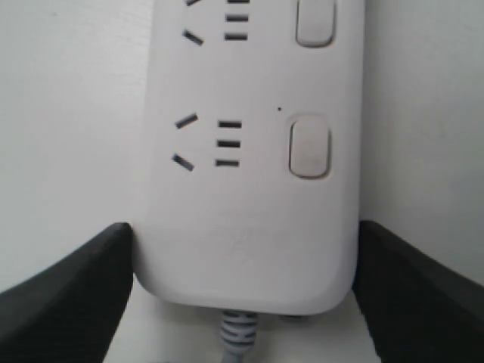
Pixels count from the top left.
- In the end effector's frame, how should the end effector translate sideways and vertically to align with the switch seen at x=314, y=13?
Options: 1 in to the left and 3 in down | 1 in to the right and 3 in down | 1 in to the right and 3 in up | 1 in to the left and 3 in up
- 1 in to the right and 3 in up
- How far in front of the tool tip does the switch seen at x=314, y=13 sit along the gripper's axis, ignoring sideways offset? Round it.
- 1 in
